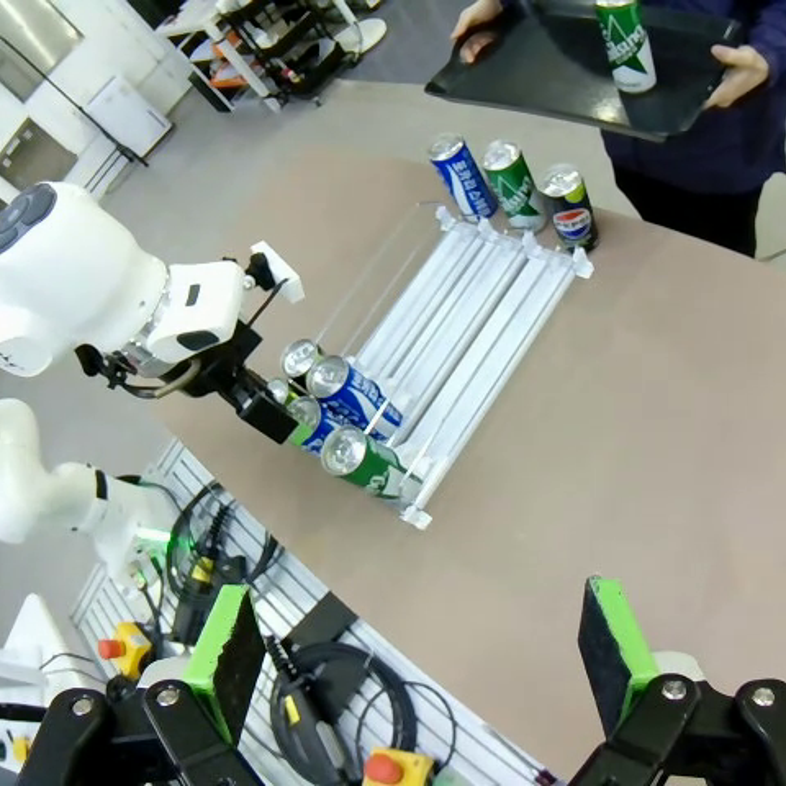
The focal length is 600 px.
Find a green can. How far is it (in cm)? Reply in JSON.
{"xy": [354, 457], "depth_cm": 57.0}
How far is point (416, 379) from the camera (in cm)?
74.5
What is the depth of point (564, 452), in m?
0.63
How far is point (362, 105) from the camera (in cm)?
264.1
